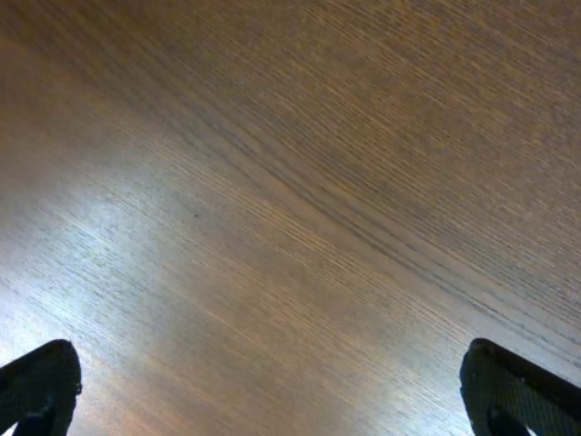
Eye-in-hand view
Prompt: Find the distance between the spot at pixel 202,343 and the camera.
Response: The depth is 28.5 centimetres.

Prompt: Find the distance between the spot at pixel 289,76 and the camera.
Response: The depth is 20.7 centimetres.

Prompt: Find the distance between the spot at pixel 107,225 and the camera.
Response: The depth is 27.1 centimetres.

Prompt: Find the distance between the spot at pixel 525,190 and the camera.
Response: The depth is 19.7 centimetres.

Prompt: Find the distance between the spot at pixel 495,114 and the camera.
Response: The depth is 18.9 centimetres.

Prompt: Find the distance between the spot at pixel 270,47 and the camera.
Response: The depth is 20.4 centimetres.

